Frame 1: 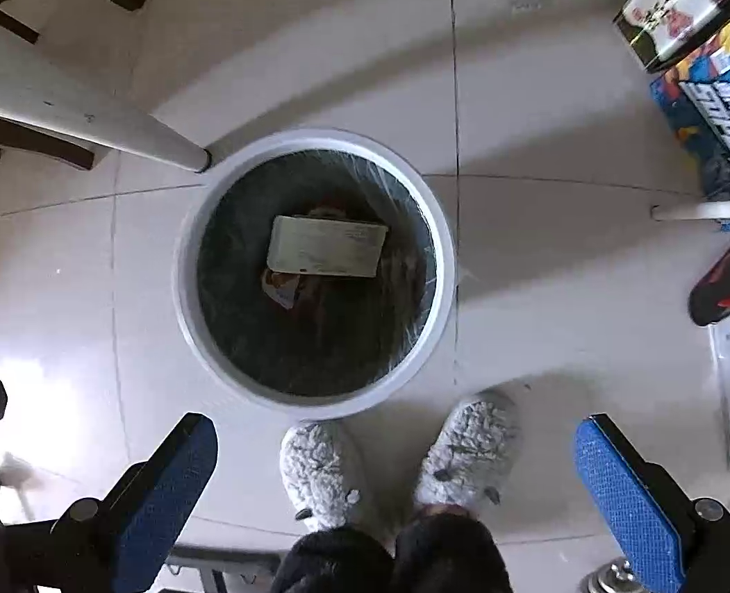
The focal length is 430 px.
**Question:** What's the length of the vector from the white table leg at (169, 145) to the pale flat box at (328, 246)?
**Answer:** Estimated: 26.5 cm.

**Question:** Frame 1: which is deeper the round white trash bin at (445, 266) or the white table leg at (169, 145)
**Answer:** My answer is the white table leg.

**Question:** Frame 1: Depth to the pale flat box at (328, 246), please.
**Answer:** 49.8 cm.

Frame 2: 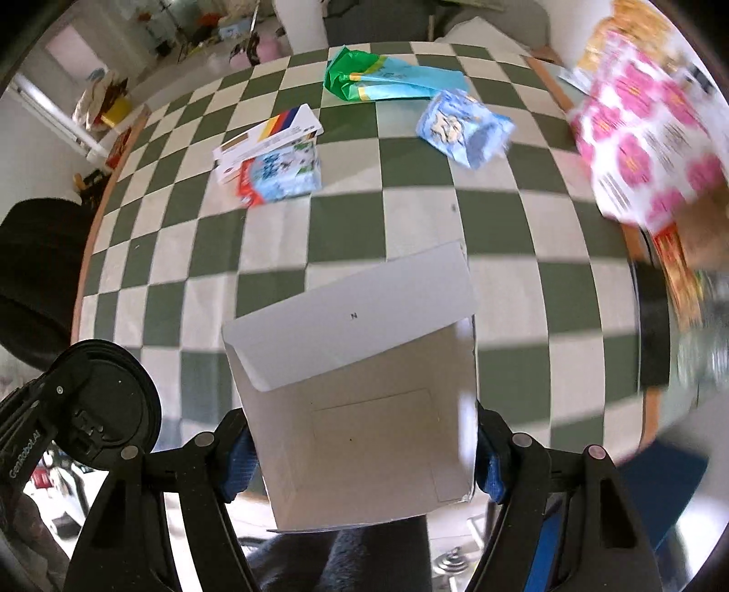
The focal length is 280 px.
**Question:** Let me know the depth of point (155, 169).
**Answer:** Close to 32.8 cm.

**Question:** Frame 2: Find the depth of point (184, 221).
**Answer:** It's about 29.1 cm away.

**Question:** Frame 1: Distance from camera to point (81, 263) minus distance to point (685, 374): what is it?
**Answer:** Just about 13.7 cm.

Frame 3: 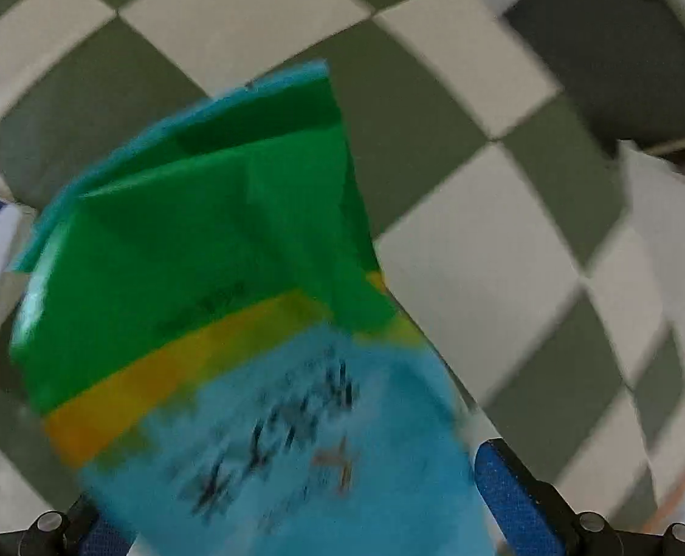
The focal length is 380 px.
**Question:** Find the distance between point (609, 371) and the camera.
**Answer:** The depth is 15.9 cm.

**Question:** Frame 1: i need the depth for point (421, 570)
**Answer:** The depth is 38.9 cm.

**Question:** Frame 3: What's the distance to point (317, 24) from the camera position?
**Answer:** About 13.4 cm.

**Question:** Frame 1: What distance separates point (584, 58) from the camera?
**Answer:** About 53.3 cm.

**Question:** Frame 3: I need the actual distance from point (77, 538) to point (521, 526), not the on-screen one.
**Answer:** Approximately 10.9 cm.

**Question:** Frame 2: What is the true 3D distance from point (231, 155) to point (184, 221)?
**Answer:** I'd say 10.6 cm.

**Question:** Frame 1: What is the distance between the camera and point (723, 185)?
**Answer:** About 45.6 cm from the camera.

